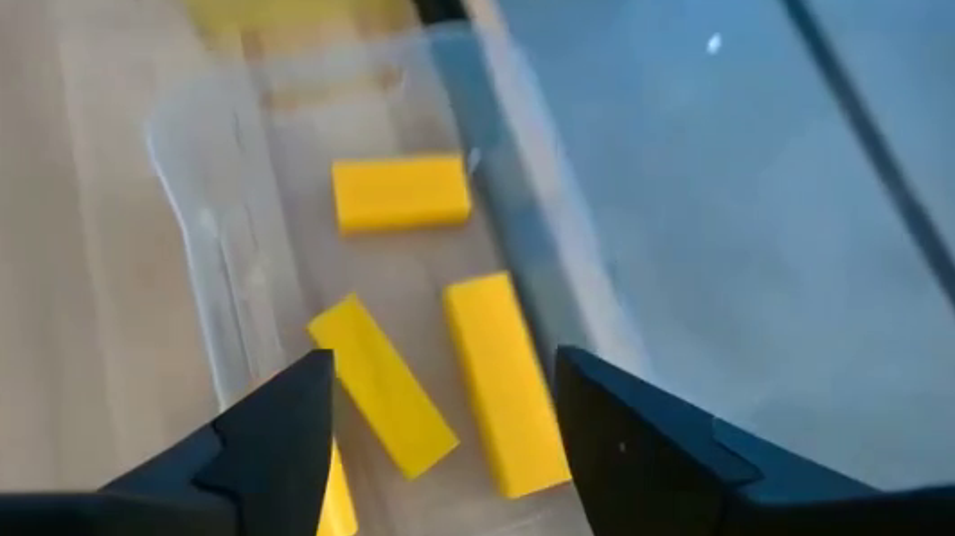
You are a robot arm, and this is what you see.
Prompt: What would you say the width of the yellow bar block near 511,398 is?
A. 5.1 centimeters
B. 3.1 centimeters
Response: B

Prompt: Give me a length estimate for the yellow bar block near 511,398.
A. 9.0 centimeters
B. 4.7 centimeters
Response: A

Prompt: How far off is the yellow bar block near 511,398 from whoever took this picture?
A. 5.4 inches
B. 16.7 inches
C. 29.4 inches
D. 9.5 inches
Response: D

